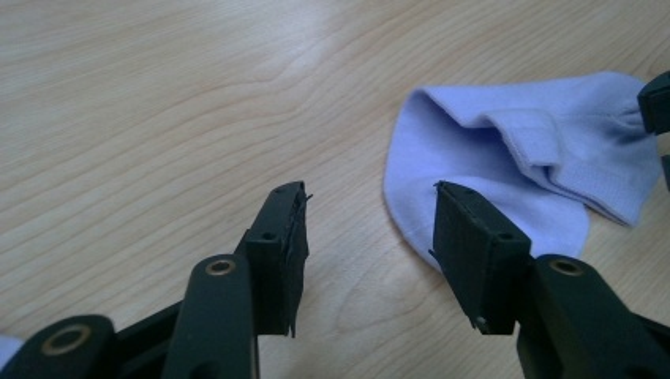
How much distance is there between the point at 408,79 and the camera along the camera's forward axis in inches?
7.10

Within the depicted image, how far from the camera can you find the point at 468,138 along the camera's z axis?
0.15 meters

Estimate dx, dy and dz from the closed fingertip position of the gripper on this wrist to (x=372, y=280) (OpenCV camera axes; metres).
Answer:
(0.004, 0.026, 0.013)

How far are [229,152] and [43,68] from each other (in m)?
0.12

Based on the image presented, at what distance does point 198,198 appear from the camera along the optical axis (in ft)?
0.47

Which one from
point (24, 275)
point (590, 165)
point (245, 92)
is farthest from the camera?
point (245, 92)

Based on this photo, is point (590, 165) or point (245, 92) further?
point (245, 92)

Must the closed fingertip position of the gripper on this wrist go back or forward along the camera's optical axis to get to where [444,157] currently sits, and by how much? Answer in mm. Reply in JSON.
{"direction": "forward", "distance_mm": 37}

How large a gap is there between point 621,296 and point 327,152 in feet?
0.41

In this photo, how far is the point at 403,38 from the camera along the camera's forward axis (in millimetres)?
198

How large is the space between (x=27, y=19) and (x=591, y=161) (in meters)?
0.31

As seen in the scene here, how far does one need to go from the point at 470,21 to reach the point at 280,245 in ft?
0.66

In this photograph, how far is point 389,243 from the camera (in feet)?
0.44

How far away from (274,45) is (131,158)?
0.10 m

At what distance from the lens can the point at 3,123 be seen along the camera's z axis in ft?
0.53

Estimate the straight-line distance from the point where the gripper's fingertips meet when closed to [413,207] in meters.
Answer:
0.03

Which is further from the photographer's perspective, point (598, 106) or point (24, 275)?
point (598, 106)

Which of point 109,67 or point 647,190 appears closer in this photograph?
point 647,190

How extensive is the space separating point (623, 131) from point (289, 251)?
0.540 ft

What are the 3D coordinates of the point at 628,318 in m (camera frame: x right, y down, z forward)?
(0.046, 0.020, 0.053)

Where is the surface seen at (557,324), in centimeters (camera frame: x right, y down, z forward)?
(3.6, 2.2, 5.6)

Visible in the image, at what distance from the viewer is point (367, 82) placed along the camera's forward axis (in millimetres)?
179

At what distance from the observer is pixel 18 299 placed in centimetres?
12.2

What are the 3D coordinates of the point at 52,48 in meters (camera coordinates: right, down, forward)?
(-0.157, -0.079, 0.189)

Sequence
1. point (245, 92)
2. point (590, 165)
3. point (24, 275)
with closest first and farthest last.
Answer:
point (24, 275) < point (590, 165) < point (245, 92)

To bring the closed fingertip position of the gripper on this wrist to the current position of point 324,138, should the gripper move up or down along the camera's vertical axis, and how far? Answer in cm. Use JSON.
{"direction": "up", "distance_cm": 3.1}

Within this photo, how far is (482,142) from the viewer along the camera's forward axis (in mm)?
151
